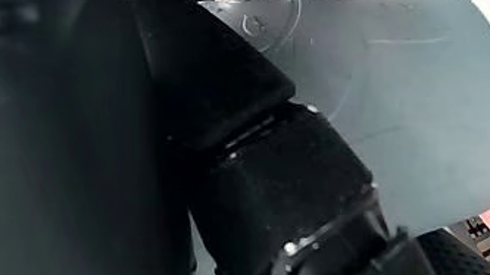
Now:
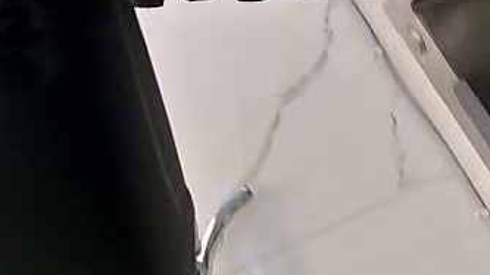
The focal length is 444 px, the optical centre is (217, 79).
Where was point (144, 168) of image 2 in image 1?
on the gripper
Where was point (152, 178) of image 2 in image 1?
on the gripper
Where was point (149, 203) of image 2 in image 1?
on the gripper
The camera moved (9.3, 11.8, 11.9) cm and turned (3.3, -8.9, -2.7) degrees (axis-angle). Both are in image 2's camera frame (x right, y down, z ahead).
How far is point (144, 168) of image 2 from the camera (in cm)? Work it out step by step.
In image 1: it moves with the camera, so can't triangulate
Depth by eye ~ 6.0 cm
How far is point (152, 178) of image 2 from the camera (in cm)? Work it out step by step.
In image 1: it moves with the camera, so can't triangulate
Depth by eye ~ 6.2 cm
